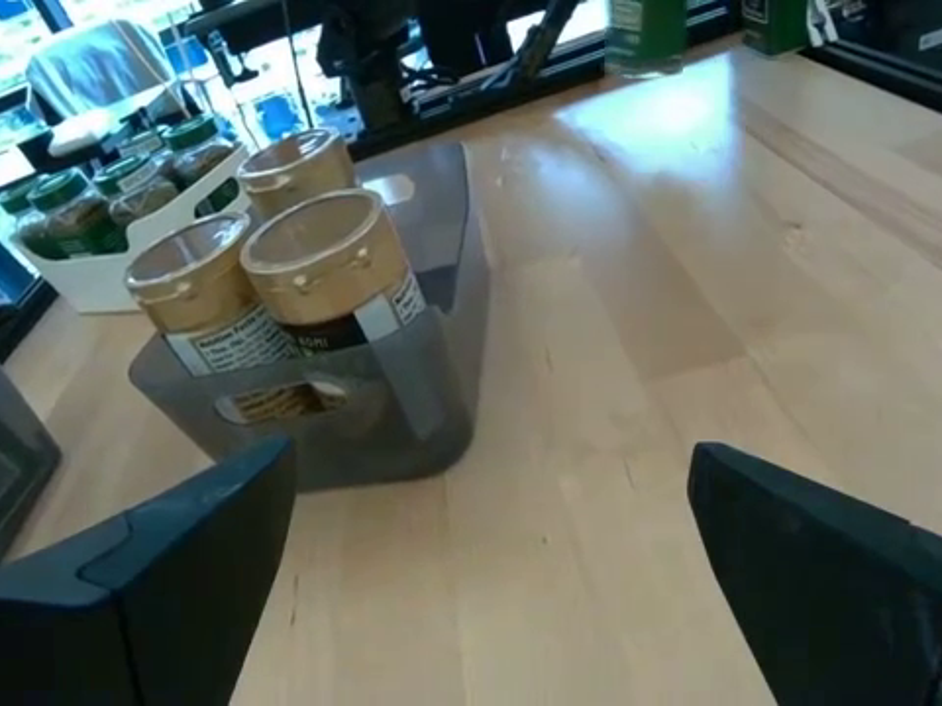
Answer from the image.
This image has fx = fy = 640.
**In standard image coordinates, is the x value of the tan-lidded spice jar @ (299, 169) greater than half the image width?**
No.

**Should a stitched panorama frame go on the left or right edge to reveal more space on the side of the gripper opposite the tan-lidded spice jar?**
Right.

